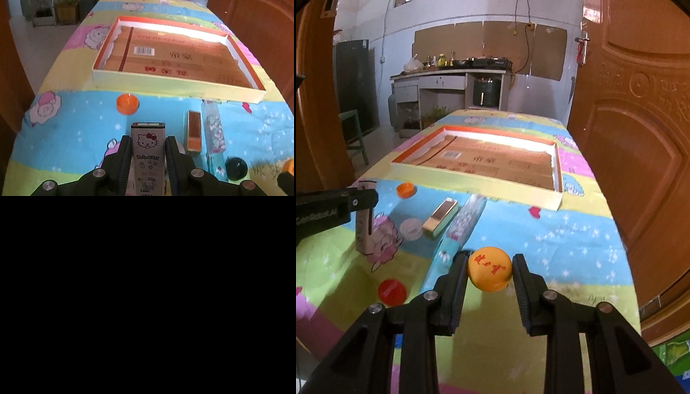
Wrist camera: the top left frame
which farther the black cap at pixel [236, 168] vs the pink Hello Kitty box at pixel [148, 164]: black cap
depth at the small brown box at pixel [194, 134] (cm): 20.0
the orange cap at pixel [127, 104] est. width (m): 0.032
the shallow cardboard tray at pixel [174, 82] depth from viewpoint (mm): 243
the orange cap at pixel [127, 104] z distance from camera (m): 0.228
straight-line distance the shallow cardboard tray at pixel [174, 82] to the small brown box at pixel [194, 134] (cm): 8.2
